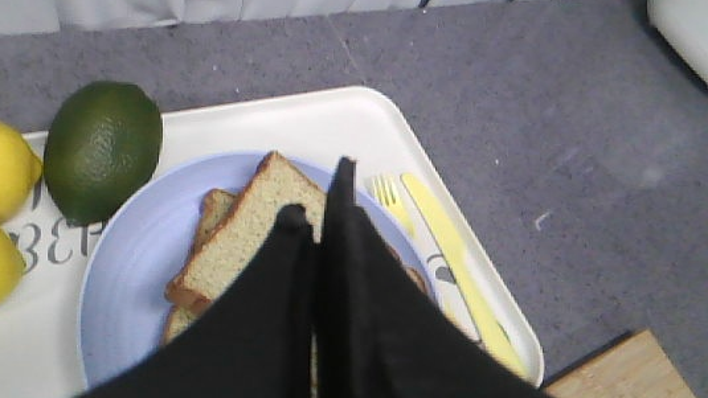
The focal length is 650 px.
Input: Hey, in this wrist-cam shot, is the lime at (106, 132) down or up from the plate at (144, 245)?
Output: up
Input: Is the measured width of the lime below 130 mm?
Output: yes
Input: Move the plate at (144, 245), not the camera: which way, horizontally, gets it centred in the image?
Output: right
